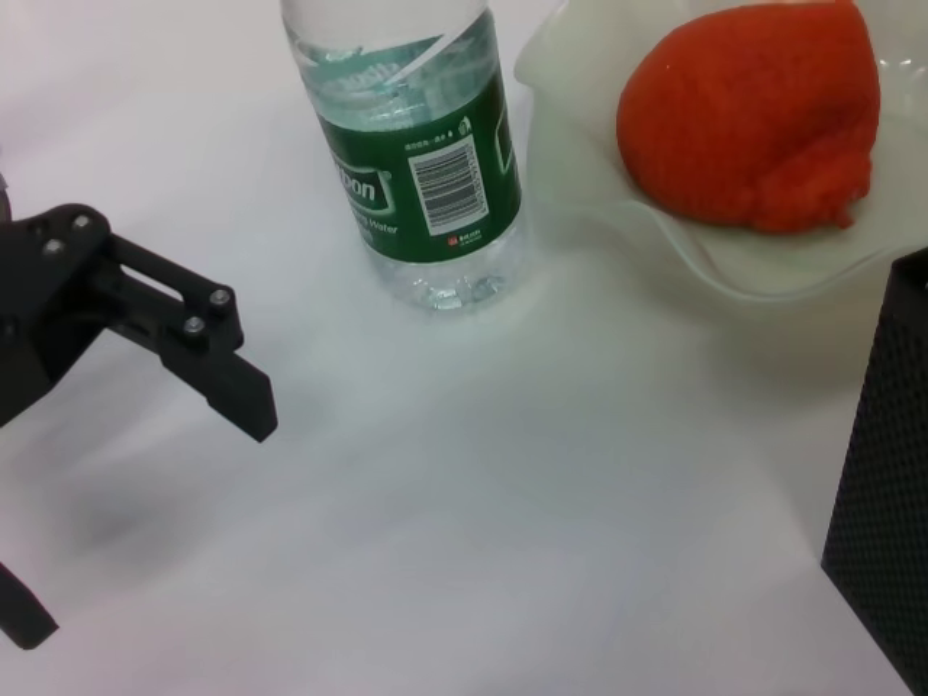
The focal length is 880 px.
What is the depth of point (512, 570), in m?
0.249
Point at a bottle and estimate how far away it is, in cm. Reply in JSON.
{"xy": [400, 76], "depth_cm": 24.7}
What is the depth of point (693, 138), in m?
0.291
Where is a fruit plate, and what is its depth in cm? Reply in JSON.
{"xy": [585, 51], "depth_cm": 33.0}
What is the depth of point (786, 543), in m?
0.240
